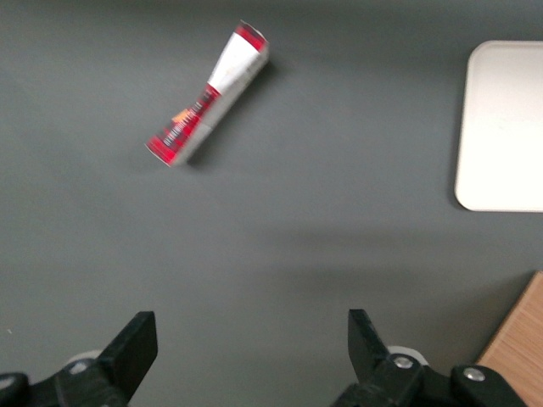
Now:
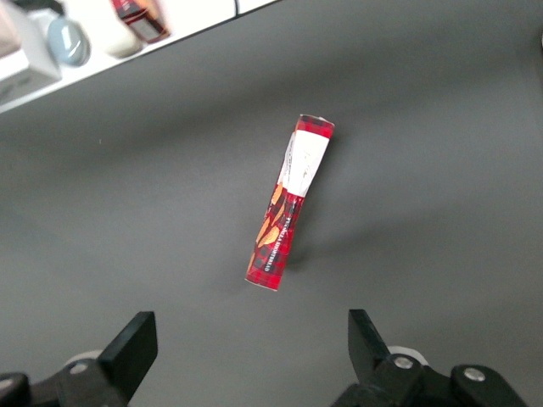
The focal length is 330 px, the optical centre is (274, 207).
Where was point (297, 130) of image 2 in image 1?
[234, 33]
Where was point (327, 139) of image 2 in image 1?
[257, 52]
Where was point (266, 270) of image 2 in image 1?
[166, 144]
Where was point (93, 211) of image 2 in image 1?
[35, 45]
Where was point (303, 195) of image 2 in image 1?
[220, 91]
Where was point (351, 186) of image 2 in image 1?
[274, 118]
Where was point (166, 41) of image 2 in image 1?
out of view
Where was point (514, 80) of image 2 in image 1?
[436, 84]
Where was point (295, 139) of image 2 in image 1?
[231, 41]
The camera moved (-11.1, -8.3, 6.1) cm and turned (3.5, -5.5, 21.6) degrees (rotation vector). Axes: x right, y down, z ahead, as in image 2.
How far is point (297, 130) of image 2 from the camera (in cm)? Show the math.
Same point in image 1: (234, 33)
Lens distortion: small
Without the rotation = (234, 33) rotated by (-3.5, 5.5, -21.6) degrees = (211, 80)
Shift in x = 211 - 297 = -86 px
Pixels from centre = 211 - 274 = -63 px
Depth = (focal length × move right - pixels from centre × move ahead) / shift = (330 × (-11.1) - (-63) × 6.1) / (-86) = (-3663 - (-384.3)) / (-86) = -3278.7 / (-86) = 38.1 cm
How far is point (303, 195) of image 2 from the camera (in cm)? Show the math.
Same point in image 1: (220, 91)
Lens distortion: small
Without the rotation = (220, 91) rotated by (-3.5, 5.5, -21.6) degrees = (218, 136)
Shift in x = 218 - 303 = -85 px
Pixels from centre = 218 - 274 = -56 px
Depth = (focal length × move right - pixels from centre × move ahead) / shift = (330 × (-11.1) - (-56) × 6.1) / (-85) = (-3663 - (-341.6)) / (-85) = -3321.4 / (-85) = 39.1 cm
